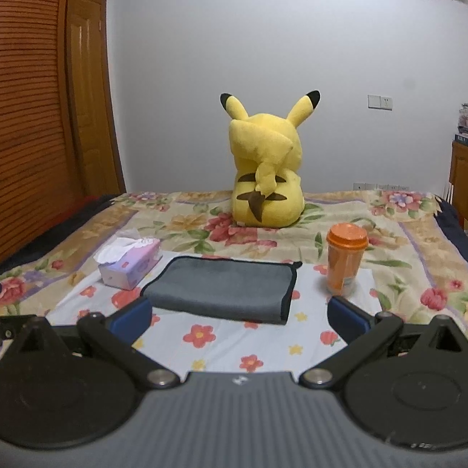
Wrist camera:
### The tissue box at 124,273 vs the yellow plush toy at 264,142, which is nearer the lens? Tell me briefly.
The closer one is the tissue box.

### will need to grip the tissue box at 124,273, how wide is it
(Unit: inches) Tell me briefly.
Somewhere near 2.8 inches.

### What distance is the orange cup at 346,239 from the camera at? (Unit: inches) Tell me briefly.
The orange cup at 346,239 sits about 17.7 inches away.

